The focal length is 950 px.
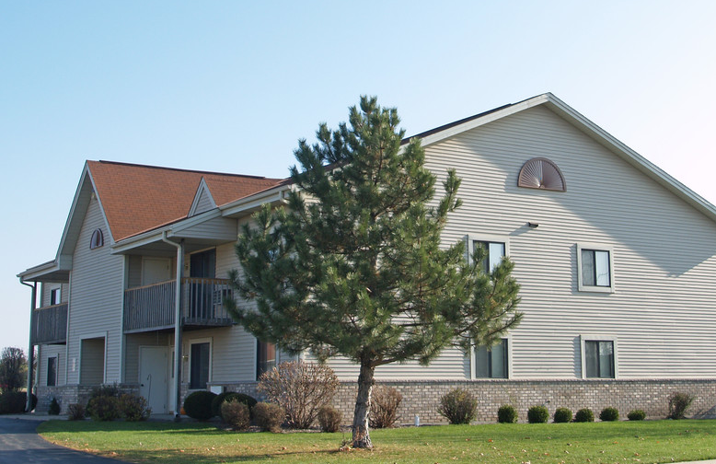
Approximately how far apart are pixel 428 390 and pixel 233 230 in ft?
23.5

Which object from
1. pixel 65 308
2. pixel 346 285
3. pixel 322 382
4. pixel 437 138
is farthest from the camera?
pixel 65 308

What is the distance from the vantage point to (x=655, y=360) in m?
30.3

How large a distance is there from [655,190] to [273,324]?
60.5 feet

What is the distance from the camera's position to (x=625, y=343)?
2986 cm

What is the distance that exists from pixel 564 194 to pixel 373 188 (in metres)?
13.4

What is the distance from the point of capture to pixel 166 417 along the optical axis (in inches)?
1175

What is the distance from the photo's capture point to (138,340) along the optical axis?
3193 centimetres

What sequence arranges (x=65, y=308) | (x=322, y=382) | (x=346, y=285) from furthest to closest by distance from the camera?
(x=65, y=308), (x=322, y=382), (x=346, y=285)

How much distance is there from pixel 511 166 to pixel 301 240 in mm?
12645

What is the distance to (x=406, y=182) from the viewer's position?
18011mm

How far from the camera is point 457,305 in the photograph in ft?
55.8

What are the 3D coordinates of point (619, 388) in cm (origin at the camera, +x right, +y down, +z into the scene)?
(821, 493, 2945)

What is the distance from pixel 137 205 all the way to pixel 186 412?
386 inches

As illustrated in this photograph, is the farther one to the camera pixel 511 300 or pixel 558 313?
pixel 558 313

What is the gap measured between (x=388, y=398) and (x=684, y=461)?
965cm

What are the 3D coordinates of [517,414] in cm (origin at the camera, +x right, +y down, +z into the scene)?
(465, 533, 2752)

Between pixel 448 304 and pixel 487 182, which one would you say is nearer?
pixel 448 304

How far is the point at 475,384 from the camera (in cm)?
2720

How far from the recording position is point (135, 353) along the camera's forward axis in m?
31.7

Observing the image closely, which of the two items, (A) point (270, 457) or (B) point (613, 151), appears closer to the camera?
(A) point (270, 457)

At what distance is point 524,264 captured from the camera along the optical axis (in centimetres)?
2837

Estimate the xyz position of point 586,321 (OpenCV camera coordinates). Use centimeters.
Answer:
(713, 280, 2932)
